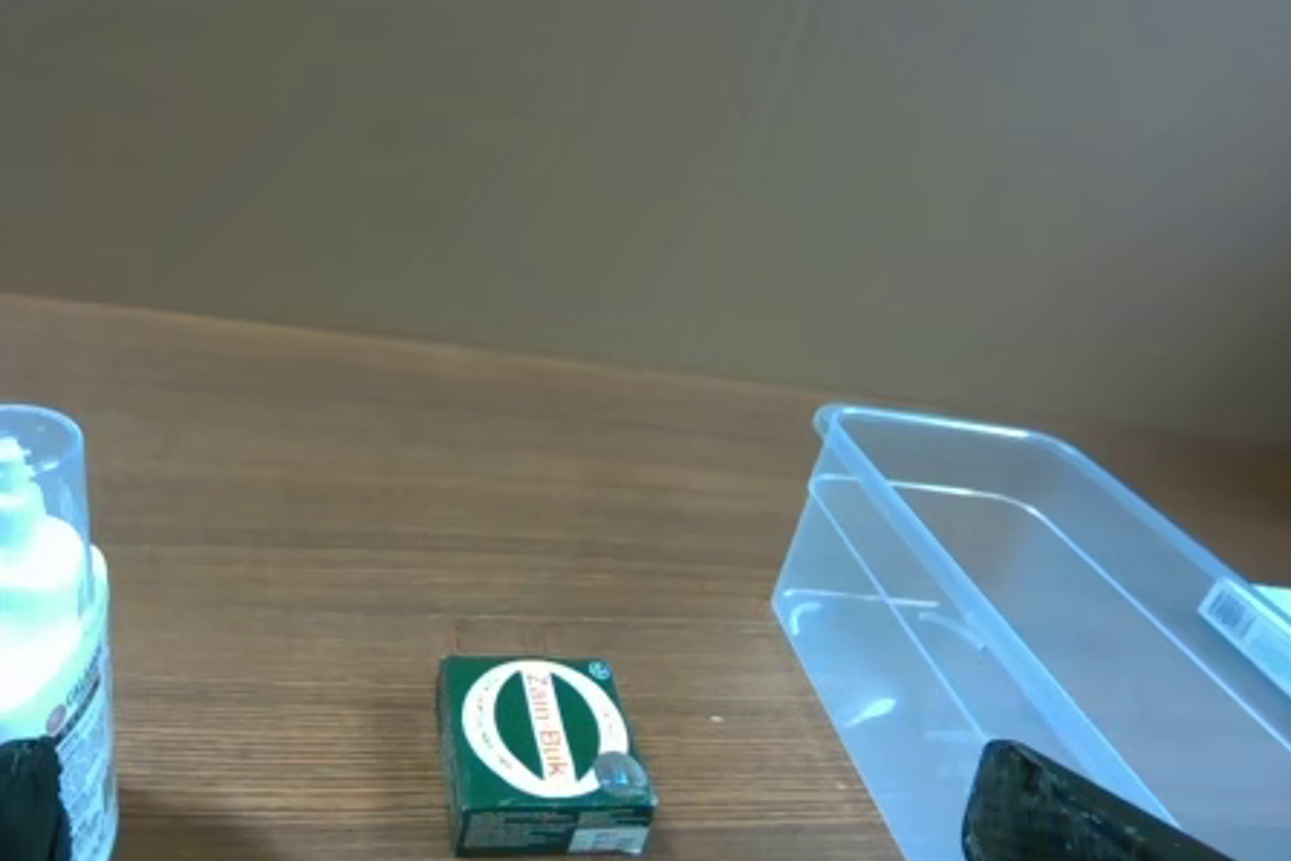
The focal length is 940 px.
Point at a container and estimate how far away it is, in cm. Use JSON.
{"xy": [986, 512], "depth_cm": 42.9}
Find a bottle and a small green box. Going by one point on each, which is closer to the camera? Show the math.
Bottle: pixel (15, 668), depth ~ 19.5 cm
Small green box: pixel (529, 709), depth ~ 31.1 cm
Depths: 19.5 < 31.1
Answer: bottle
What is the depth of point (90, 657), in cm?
21.0
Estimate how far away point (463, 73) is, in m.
0.544
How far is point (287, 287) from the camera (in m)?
0.594
